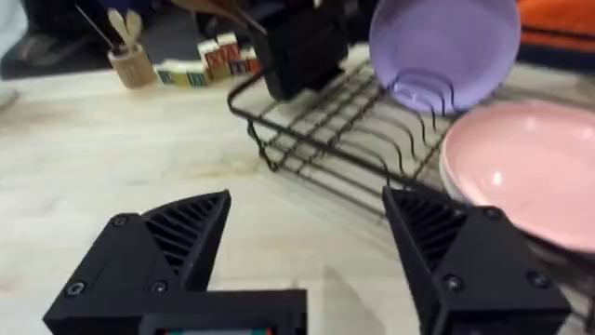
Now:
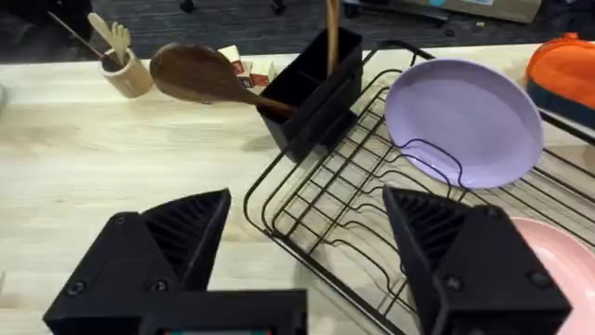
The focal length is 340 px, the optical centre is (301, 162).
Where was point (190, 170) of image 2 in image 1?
[181, 130]
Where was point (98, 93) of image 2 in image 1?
[104, 89]
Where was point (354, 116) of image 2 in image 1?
[341, 68]
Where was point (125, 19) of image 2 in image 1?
hidden
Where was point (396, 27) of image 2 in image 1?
hidden
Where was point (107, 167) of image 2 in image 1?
[99, 134]
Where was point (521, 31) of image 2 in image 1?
hidden
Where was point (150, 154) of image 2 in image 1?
[143, 123]
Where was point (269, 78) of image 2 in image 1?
hidden
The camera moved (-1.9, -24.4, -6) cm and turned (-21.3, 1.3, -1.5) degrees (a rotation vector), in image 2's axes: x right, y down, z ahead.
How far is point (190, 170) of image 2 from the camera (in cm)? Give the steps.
Match in image 1: (181, 130)
Lens distortion: small
With the camera's turn undone = (181, 130) rotated by (21.3, -1.3, 1.5) degrees = (160, -14)
Shift in y = -14 - 170 = -184 px
Pixels from centre = -14 - 162 = -176 px
Depth = (focal length × move down - pixels from centre × move ahead) / shift = (340 × (-24.4) - (-176) × (-6)) / (-184) = (-8296 - 1056) / (-184) = -9352 / (-184) = 50.8 cm
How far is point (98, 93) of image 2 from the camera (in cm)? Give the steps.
Match in image 1: (104, 89)
Lens distortion: small
With the camera's turn undone = (104, 89) rotated by (21.3, -1.3, 1.5) degrees = (62, -72)
Shift in y = -72 - 93 = -165 px
Pixels from centre = -72 - 162 = -234 px
Depth = (focal length × move down - pixels from centre × move ahead) / shift = (340 × (-24.4) - (-234) × (-6)) / (-165) = (-8296 - 1404) / (-165) = -9700 / (-165) = 58.8 cm
